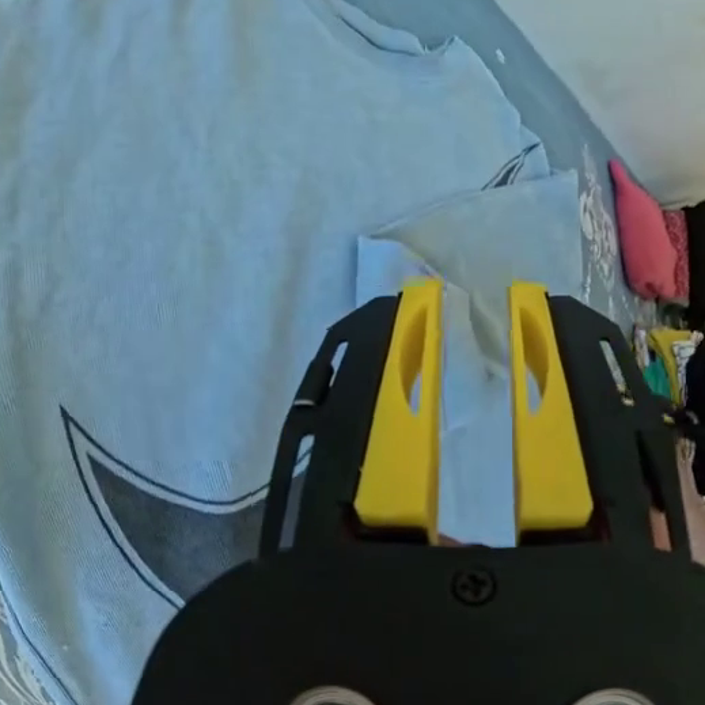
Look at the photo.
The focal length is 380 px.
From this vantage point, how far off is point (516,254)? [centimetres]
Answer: Around 37.8 centimetres
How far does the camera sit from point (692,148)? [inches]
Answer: Around 27.2 inches
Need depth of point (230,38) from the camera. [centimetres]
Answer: Around 19.2 centimetres
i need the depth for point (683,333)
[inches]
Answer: Around 25.5 inches
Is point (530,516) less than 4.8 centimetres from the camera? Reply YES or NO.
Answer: NO
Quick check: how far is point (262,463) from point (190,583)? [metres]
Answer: Around 0.081 metres
